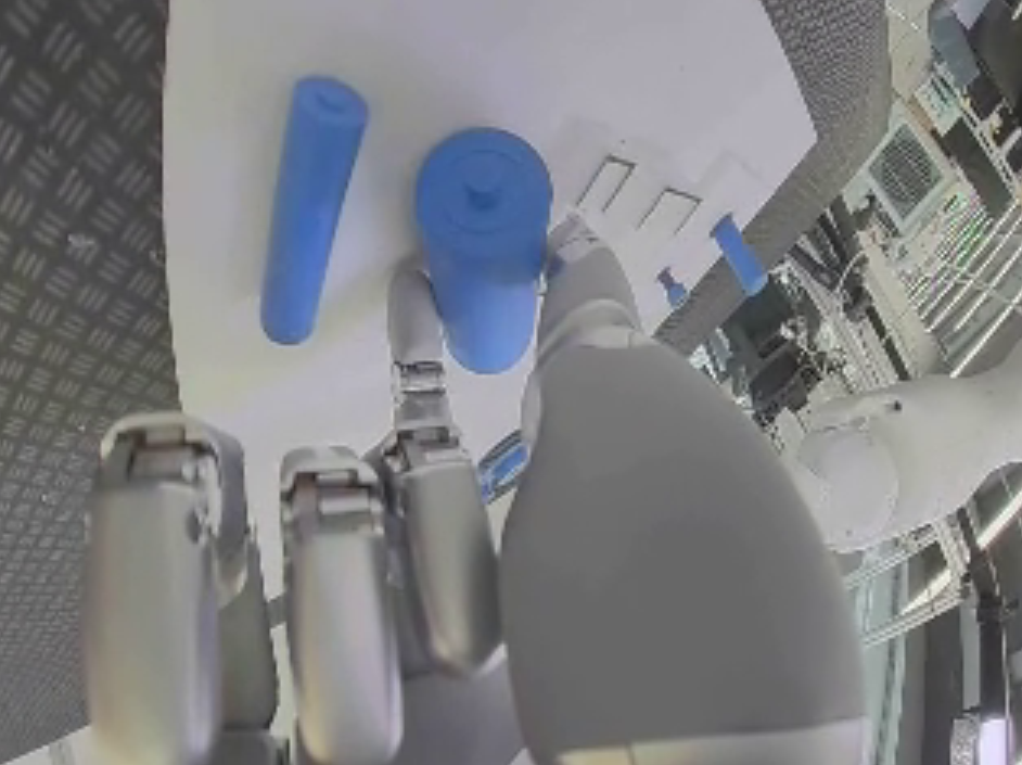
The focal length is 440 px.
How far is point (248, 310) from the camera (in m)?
0.103
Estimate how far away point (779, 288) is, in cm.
158.9
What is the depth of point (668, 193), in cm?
15.3
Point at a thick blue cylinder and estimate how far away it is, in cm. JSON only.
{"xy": [323, 125], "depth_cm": 6.5}
